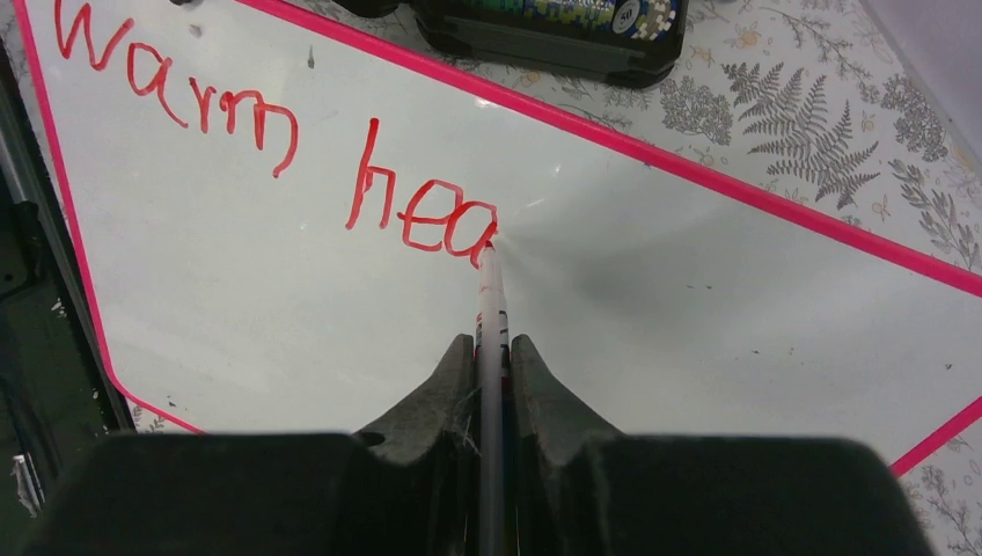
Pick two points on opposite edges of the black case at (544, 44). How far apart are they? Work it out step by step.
Real size ≈ 20.0 cm
Edges: (430, 44), (681, 44)
Size in pixels = 681 - 430 = 251 px
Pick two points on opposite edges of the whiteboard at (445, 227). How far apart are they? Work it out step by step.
Real size ≈ 39.2 cm
Edges: (66, 205), (924, 255)
Size in pixels = √((924 - 66)² + (255 - 205)²) = 859 px
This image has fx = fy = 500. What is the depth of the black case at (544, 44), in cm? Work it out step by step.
Distance = focal length · real size / size in pixels = 500 · 20.0 / 251 = 39.8 cm
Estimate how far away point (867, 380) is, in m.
0.188
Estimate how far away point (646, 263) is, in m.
0.191
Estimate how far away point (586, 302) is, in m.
0.207
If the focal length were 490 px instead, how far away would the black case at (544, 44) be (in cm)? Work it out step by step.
Distance = focal length · real size / size in pixels = 490 · 20.0 / 251 = 39.0 cm
